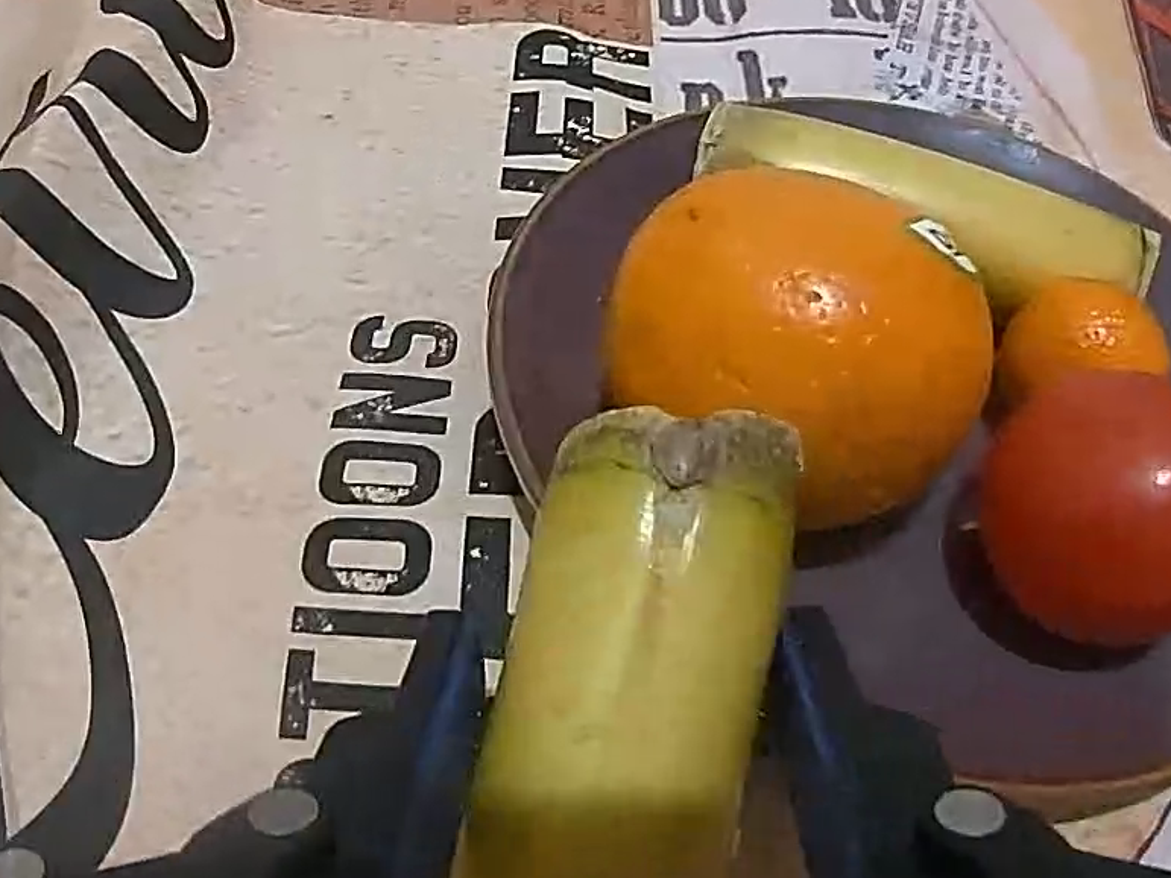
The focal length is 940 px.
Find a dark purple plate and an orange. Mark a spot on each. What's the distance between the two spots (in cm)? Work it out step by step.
Dark purple plate: pixel (1063, 725), depth ~ 13.6 cm
Orange: pixel (810, 301), depth ~ 13.7 cm
Difference across the image ~ 8.2 cm
Depth difference = 13.7 - 13.6 = 0.1 cm
Total distance = sqrt(difference across the image**2 + depth difference**2) = sqrt(8.2**2 + 0.1**2) = 8.2 cm
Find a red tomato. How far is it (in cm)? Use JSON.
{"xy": [1104, 499], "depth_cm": 13.0}
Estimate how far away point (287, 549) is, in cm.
15.8
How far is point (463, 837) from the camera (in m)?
0.10
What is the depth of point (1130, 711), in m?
0.14
